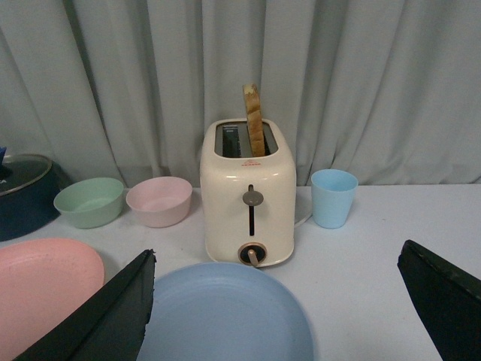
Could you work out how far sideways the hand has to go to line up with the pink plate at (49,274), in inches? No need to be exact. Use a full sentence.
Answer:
Relative to the jaws, the side-to-side position of the pink plate at (49,274) is 11 in to the left.
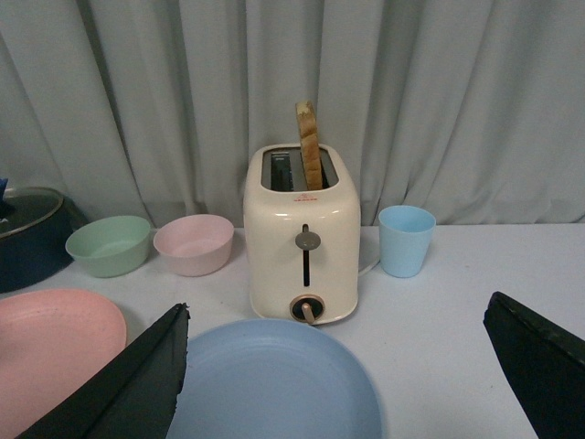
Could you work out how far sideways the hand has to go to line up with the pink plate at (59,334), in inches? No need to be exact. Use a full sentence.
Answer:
Relative to the jaws, the side-to-side position of the pink plate at (59,334) is 11 in to the left.
